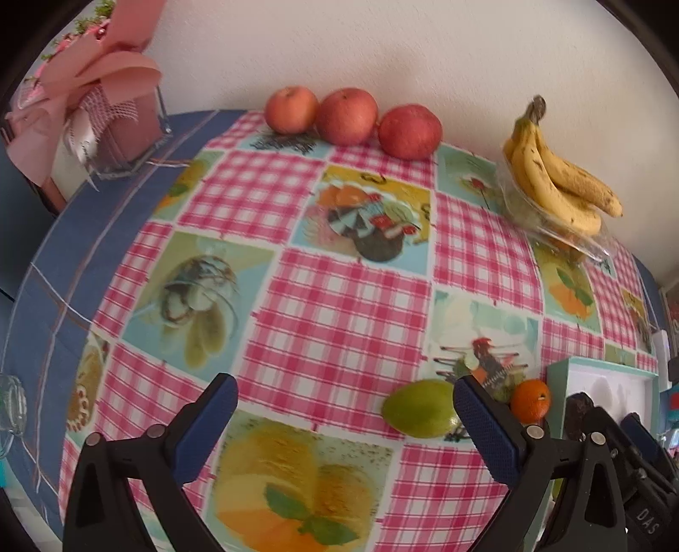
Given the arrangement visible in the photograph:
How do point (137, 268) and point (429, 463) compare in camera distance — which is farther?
point (137, 268)

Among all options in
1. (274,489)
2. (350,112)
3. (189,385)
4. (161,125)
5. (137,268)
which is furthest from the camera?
(161,125)

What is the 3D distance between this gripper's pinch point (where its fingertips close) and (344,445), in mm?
62

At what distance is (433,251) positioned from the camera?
212 millimetres

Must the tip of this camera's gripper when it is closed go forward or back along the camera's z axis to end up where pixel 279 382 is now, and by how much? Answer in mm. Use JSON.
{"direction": "forward", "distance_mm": 32}

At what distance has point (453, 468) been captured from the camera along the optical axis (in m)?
0.144

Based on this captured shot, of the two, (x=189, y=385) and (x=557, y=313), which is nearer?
(x=189, y=385)

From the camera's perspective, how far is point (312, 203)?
0.730 ft

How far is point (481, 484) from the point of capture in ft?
0.450

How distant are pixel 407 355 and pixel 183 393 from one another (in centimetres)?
16.3

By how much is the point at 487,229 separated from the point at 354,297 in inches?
6.37

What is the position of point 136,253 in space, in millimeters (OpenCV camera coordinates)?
(-203, -45, 193)

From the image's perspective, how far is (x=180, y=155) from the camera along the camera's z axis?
0.258 meters

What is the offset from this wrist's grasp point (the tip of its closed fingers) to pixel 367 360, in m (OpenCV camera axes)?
(0.016, 0.007, 0.043)

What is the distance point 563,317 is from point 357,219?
22.9 centimetres

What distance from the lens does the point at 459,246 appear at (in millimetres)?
216

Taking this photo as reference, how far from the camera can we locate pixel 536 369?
177 mm

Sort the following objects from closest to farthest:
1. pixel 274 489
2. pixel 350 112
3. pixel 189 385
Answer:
pixel 274 489, pixel 189 385, pixel 350 112

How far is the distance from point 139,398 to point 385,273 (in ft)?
0.716

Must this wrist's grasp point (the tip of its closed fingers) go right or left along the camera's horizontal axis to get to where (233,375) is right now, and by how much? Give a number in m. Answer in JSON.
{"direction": "left", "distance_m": 0.075}

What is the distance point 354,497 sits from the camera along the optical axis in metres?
0.133

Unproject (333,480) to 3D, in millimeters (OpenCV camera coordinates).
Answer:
(-7, 116, 138)

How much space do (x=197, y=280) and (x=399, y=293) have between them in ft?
0.529

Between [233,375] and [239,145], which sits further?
[239,145]

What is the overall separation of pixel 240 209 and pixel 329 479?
0.748 feet

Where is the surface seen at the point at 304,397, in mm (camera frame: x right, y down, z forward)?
(-26, 64, 160)

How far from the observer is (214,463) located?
0.436 ft
